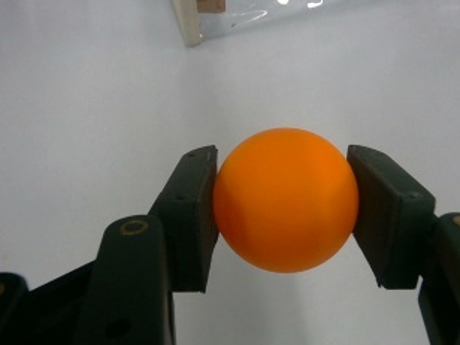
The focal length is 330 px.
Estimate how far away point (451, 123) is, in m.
0.207
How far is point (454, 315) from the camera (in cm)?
6.5
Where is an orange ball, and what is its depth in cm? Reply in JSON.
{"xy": [284, 188], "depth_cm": 8.7}
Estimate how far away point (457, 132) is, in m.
0.206
